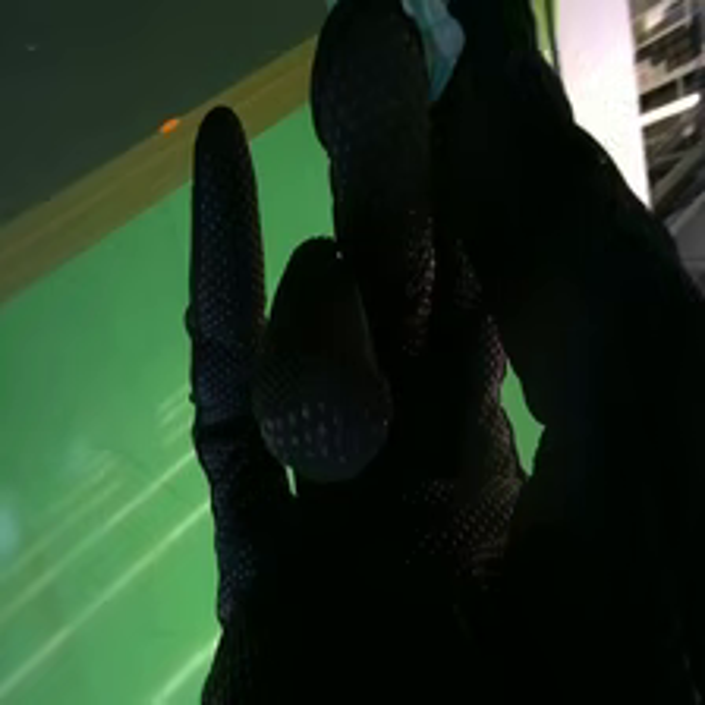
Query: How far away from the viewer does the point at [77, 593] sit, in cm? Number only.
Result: 68
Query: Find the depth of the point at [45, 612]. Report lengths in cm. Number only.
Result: 66
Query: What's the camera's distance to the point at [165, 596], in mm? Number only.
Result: 725
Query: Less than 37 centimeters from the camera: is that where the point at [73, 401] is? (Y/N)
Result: N
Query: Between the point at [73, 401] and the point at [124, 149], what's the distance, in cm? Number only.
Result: 56
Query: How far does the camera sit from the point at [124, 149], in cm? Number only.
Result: 23
